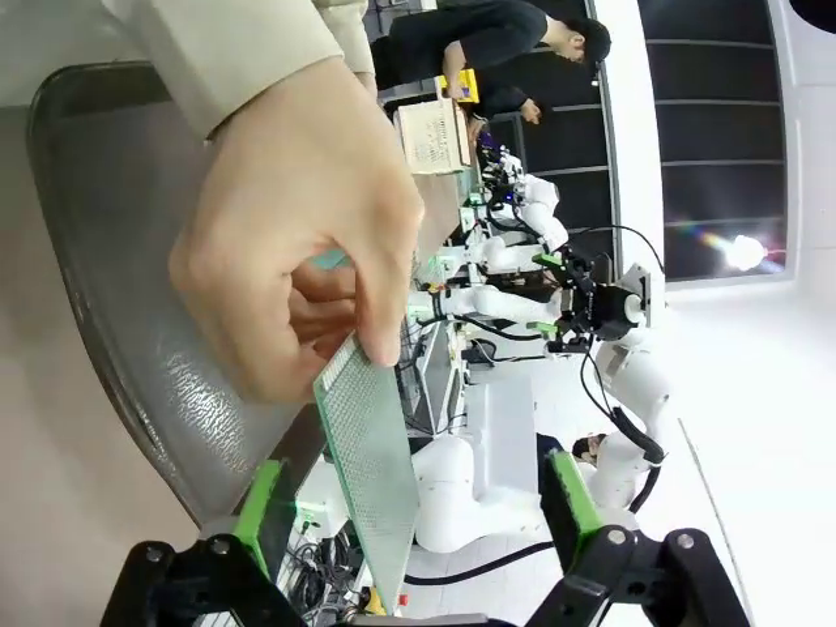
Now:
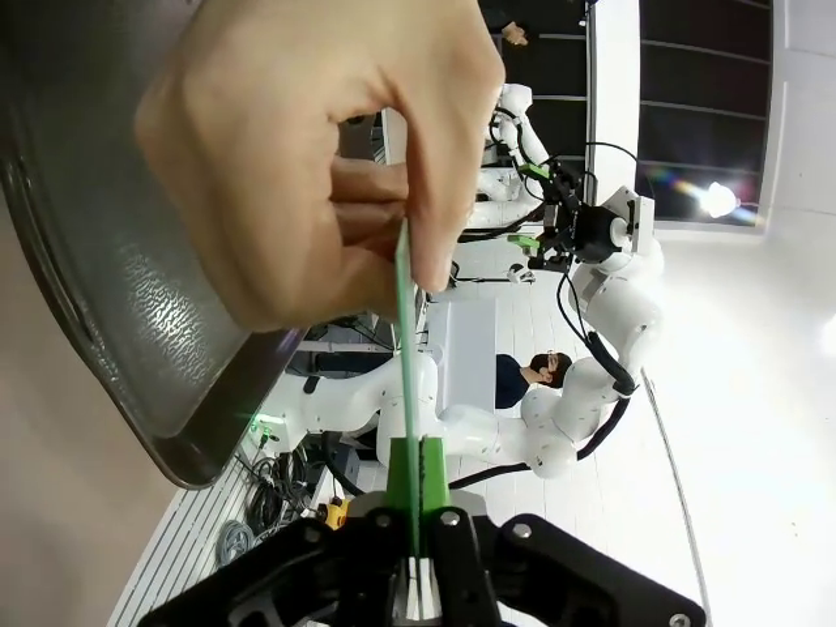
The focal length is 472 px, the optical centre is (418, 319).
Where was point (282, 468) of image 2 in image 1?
[324, 553]
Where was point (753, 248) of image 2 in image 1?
[785, 296]
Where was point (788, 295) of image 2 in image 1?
[824, 338]
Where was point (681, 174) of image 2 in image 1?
[707, 229]
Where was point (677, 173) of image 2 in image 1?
[703, 229]
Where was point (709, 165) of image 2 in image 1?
[734, 217]
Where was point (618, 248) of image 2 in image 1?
[634, 324]
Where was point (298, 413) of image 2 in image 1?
[338, 500]
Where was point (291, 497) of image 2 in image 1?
[334, 580]
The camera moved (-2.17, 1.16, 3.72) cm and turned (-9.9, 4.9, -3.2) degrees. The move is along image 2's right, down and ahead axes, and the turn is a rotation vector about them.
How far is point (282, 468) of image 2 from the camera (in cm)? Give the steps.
In image 1: (324, 553)
Lens distortion: too large to triangulate
Estimated depth ≈ 107.1 cm
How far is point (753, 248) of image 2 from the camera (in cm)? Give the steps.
In image 1: (785, 296)
Lens distortion: too large to triangulate
Estimated depth ≈ 446.0 cm
